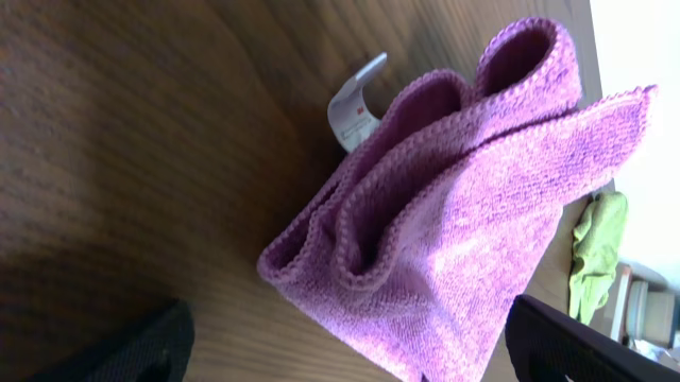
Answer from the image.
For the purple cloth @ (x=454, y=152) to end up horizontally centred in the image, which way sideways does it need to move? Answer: left
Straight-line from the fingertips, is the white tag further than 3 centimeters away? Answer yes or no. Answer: Yes
